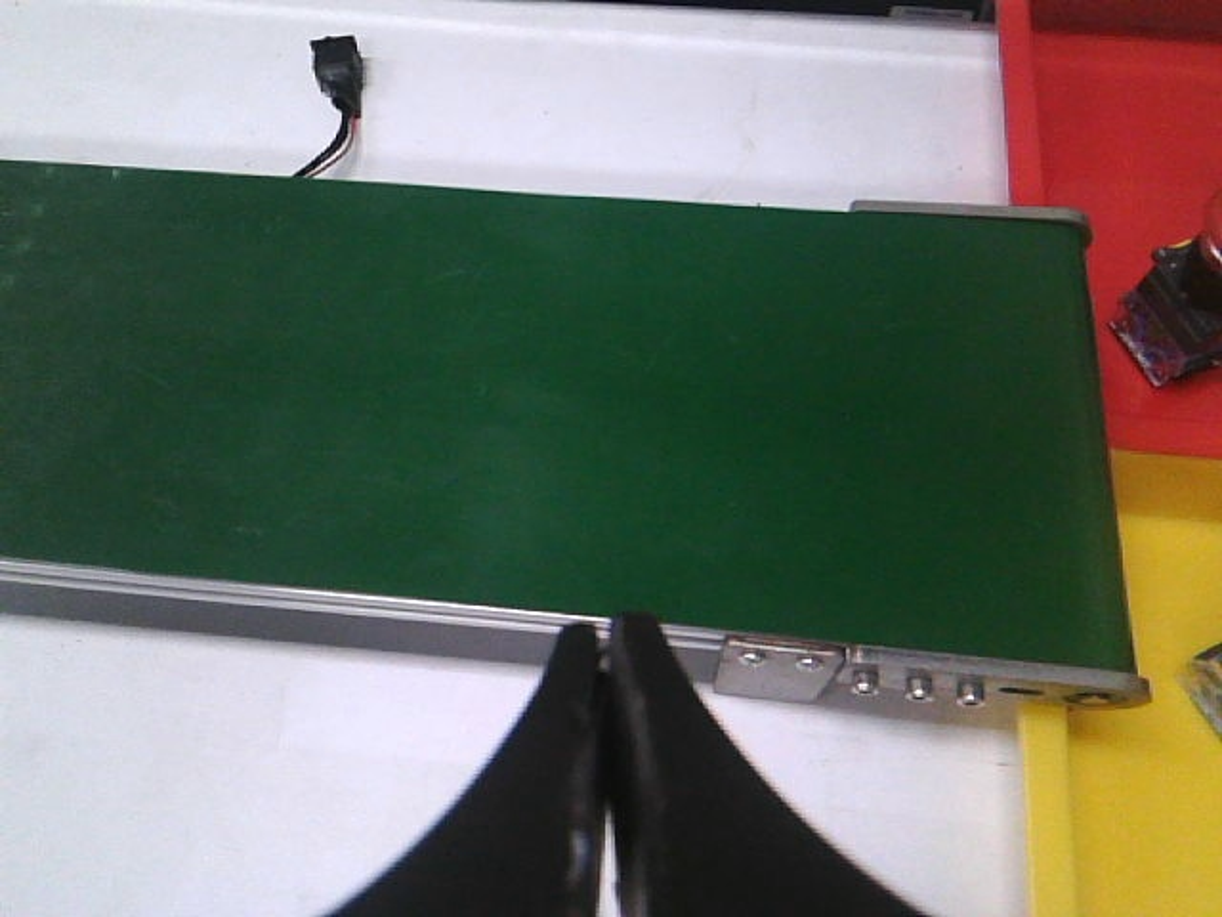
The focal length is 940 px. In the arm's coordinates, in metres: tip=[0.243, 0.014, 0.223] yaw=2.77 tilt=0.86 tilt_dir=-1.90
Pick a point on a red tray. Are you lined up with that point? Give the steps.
Red tray: at (1114, 81)
Spot straight below the gripper: (662, 827)
Error right in the image ≈ 0.217 m
Error up in the image ≈ 0.315 m
Image right, in the arm's axes = (cos(yaw), sin(yaw)) = (cos(2.77), sin(2.77)) = (-0.932, 0.363)
Image up, in the arm's axes = (-sin(yaw), cos(yaw)) = (-0.363, -0.932)
Move = error right × image right + error up × image up = 0.217 × (-0.932, 0.363) + 0.315 × (-0.363, -0.932) = (-0.317, -0.215) m
Target = tip + move = (0.243, 0.014) + (-0.317, -0.215) = (-0.074, -0.201) m
Length of the move = √((-0.317)² + (-0.215)²) = 0.383 m
Lined up (within 0.02 m)? 0.383 ≥ 0.02, so no
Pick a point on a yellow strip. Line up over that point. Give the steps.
Yellow strip: at (1041, 721)
Spot straight below the gripper: (662, 827)
Error right in the image ≈ 0.114 m
Error up in the image ≈ 0.032 m
Image right, in the arm's axes = (cos(yaw), sin(yaw)) = (cos(2.77), sin(2.77)) = (-0.932, 0.363)
Image up, in the arm's axes = (-sin(yaw), cos(yaw)) = (-0.363, -0.932)
Move = error right × image right + error up × image up = 0.114 × (-0.932, 0.363) + 0.032 × (-0.363, -0.932) = (-0.118, 0.012) m
Target = tip + move = (0.243, 0.014) + (-0.118, 0.012) = (0.125, 0.026) m
Length of the move = √((-0.118)² + 0.012²) = 0.119 m
Lined up to begin with (within 0.02 m)? 0.119 ≥ 0.02, so no
